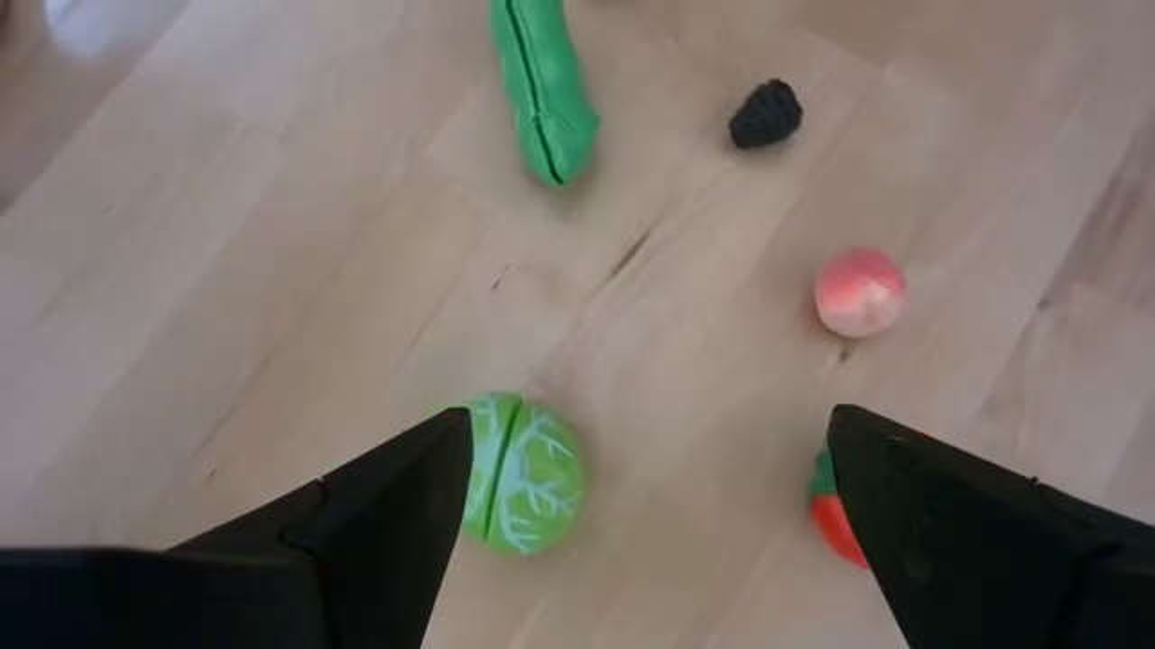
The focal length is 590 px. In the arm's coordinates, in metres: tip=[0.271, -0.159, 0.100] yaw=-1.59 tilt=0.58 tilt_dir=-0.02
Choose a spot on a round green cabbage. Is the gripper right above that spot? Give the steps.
Round green cabbage: pixel (520, 473)
Where the gripper would land: (614, 447)
Gap right in the image ≈ -0.030 m
Gap up in the image ≈ -0.009 m
Image right, in the arm's axes = (cos(yaw), sin(yaw)) = (cos(-1.59), sin(-1.59)) = (-0.019, -1.000)
Image up, in the arm's axes = (-sin(yaw), cos(yaw)) = (1.000, -0.019)
Move = gap right × image right + gap up × image up = -0.030 × (-0.019, -1.000) + (-0.009) × (1.000, -0.019) = (-0.008, 0.030) m
Target = tip + move = (0.271, -0.159) + (-0.008, 0.030) = (0.263, -0.129) m
Distance to move = √((-0.008)² + 0.030²) = 0.031 m
Lined up (within 0.02 m)? 0.031 ≥ 0.02, so no
